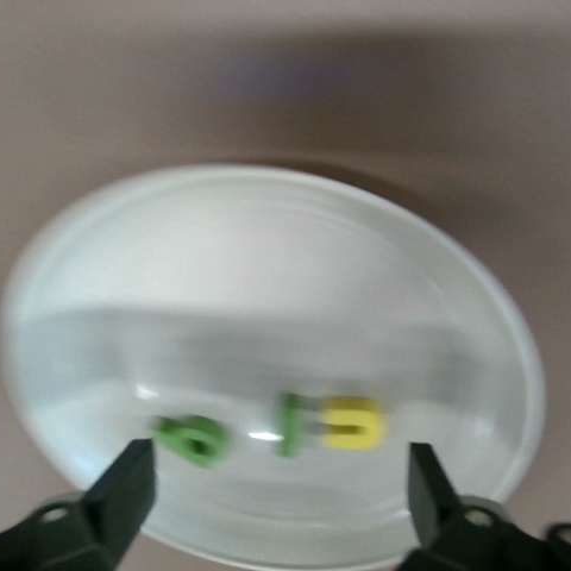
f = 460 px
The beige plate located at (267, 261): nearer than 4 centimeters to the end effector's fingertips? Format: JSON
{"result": false}
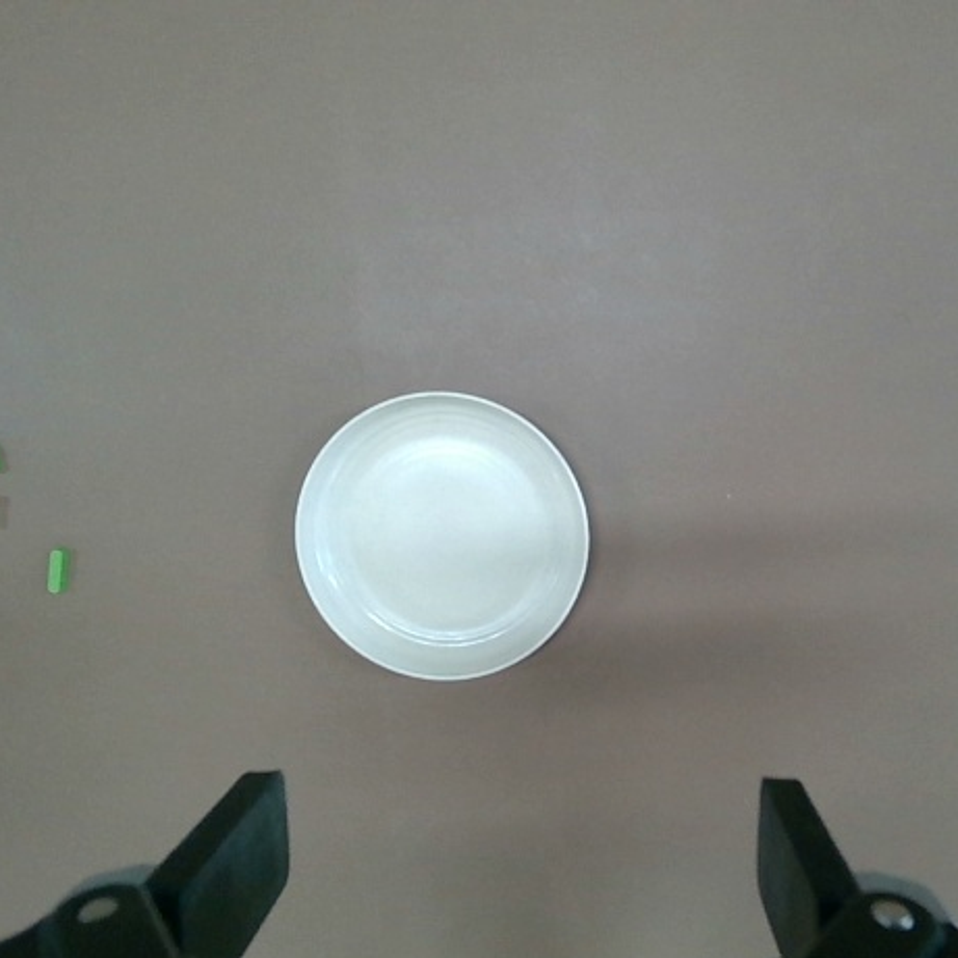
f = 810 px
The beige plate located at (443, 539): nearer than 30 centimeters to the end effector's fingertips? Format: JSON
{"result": false}
